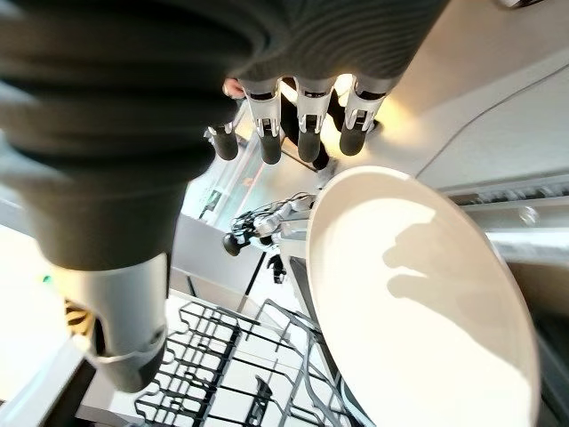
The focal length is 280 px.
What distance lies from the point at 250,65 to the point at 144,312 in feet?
0.249

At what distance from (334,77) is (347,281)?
0.619ft

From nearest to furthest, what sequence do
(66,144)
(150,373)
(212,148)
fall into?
(66,144), (212,148), (150,373)

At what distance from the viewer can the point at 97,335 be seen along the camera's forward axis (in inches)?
3.35

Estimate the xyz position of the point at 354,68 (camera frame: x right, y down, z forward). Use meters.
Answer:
(0.026, -0.050, 0.089)

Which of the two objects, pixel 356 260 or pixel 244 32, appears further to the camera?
pixel 356 260

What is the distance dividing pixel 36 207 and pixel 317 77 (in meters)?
0.089

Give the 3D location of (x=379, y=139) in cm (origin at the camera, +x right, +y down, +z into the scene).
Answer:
(50.6, -41.2, 131.7)

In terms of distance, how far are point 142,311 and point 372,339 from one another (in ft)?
0.672

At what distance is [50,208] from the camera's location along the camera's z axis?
0.062 metres

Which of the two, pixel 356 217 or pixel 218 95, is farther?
pixel 356 217

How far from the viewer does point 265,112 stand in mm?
149

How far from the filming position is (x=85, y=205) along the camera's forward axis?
0.202ft

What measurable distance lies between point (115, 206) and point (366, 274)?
211 mm

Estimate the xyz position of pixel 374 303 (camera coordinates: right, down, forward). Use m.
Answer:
(0.085, 0.063, 0.231)

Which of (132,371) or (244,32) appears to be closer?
(244,32)

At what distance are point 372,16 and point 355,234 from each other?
0.177m

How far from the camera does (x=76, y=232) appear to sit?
0.066m

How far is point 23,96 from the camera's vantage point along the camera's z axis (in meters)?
0.049

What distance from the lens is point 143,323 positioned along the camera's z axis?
0.285 ft

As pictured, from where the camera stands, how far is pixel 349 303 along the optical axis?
9.86 inches

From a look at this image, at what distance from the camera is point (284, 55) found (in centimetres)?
8.3

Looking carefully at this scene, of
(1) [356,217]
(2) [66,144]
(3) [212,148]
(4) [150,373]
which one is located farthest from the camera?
(1) [356,217]
